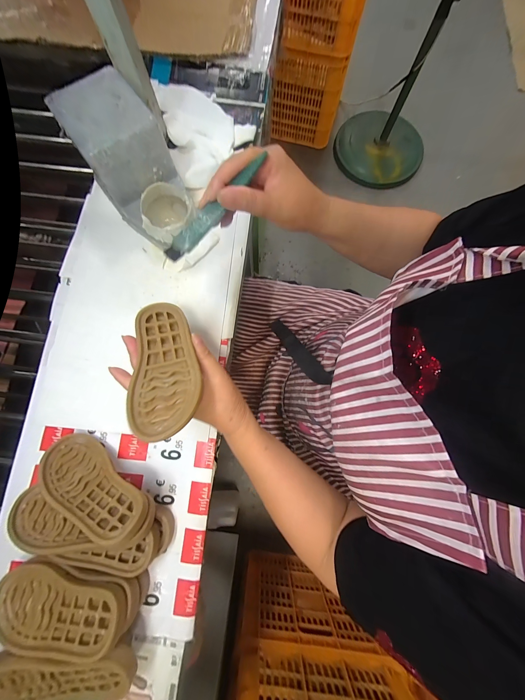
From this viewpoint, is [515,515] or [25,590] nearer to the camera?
[515,515]

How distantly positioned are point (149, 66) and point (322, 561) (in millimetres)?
813

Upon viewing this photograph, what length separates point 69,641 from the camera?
25.4 cm

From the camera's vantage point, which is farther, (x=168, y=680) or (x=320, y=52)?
(x=320, y=52)

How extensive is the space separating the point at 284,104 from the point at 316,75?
0.191 meters

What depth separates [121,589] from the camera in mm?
271

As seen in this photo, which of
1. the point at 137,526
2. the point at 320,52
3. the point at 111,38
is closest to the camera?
the point at 137,526

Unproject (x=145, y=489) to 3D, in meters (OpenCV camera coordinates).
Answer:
(-0.154, 0.183, 0.327)

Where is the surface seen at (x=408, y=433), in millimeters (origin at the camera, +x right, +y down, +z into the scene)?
(100, 57, 171)

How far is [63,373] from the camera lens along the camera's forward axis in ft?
1.140

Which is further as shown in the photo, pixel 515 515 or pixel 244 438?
pixel 244 438

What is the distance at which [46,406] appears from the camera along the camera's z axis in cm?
34.0

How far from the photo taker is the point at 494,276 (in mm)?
176

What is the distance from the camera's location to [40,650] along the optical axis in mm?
256

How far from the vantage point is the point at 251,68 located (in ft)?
1.517

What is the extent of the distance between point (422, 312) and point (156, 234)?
351mm

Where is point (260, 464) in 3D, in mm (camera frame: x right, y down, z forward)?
(-2, 129, 281)

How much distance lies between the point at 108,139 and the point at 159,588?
0.547m

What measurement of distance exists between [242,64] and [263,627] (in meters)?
1.280

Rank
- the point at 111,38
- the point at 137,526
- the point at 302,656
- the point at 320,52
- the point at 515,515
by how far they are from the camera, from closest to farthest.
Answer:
the point at 515,515 < the point at 137,526 < the point at 111,38 < the point at 302,656 < the point at 320,52

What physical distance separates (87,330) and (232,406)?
256mm

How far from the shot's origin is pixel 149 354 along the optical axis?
0.873ft

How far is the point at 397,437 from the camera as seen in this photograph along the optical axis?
17.8cm
